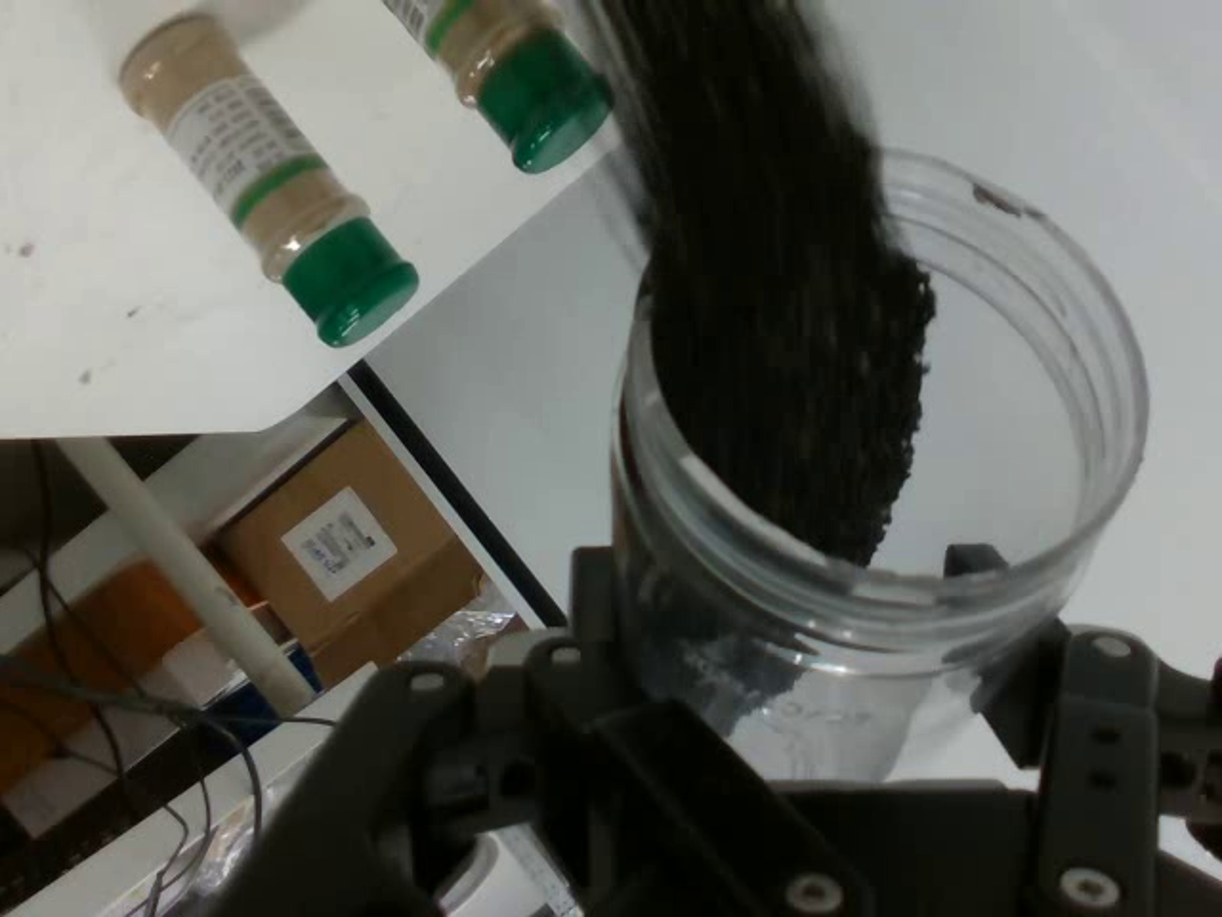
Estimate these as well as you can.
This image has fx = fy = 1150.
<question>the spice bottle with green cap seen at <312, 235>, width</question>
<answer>approx. 0.032 m</answer>
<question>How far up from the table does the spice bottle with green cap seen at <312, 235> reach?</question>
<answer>approx. 0.104 m</answer>
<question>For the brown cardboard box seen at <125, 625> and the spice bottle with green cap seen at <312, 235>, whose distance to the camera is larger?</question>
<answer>the brown cardboard box</answer>
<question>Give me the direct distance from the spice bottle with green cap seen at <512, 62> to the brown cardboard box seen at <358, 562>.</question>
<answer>approx. 1.019 m</answer>
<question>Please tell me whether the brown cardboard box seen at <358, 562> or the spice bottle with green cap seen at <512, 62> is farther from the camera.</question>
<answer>the brown cardboard box</answer>
